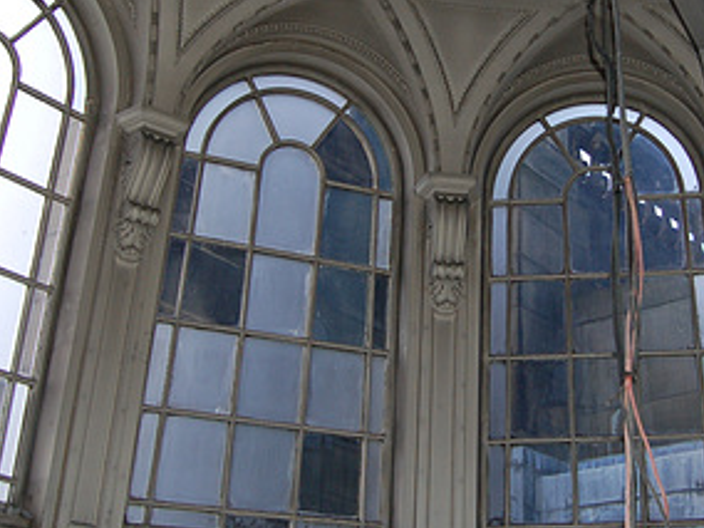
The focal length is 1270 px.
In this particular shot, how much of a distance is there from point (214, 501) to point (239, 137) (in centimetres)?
237

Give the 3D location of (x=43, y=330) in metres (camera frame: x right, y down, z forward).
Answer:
(-1.71, 0.37, 7.46)

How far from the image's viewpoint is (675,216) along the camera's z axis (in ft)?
27.3

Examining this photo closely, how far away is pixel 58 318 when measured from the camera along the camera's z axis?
7528mm

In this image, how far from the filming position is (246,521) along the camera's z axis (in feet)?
24.5

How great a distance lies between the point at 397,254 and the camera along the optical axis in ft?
27.8

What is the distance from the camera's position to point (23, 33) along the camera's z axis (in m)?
7.75

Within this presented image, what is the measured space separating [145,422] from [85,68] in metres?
2.24

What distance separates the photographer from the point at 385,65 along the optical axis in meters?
8.77

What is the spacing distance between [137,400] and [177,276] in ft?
2.72

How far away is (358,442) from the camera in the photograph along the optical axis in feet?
25.9

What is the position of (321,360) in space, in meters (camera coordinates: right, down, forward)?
(-0.18, 0.59, 7.98)

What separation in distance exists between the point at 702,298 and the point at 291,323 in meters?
2.61

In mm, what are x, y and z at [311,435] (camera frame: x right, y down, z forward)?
(-233, 1017, 7780)

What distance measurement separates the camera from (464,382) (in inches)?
313

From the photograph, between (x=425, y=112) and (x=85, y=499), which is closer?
(x=85, y=499)

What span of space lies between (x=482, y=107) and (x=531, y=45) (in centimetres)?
56

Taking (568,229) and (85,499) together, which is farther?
(568,229)

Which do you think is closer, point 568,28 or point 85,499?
point 85,499

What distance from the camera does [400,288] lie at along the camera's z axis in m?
8.37

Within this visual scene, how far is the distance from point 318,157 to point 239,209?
684 millimetres
